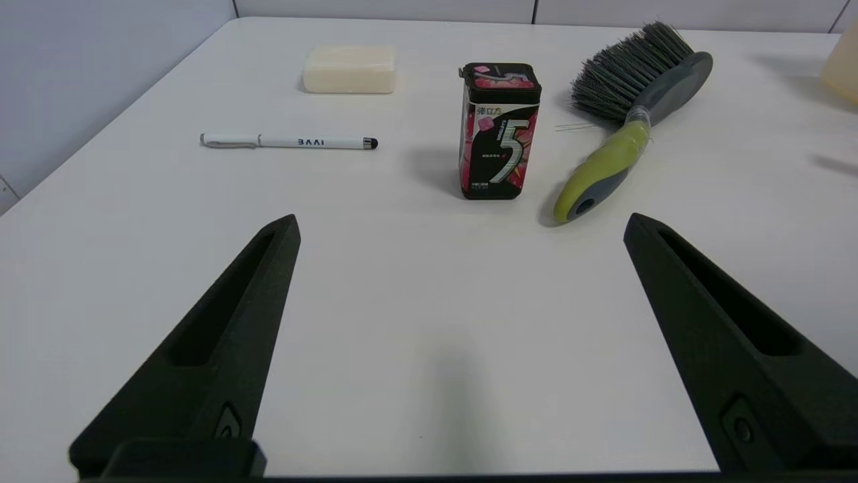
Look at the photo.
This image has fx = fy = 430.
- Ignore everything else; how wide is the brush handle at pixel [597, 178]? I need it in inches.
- 1.1in
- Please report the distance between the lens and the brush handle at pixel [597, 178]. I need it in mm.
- 275mm
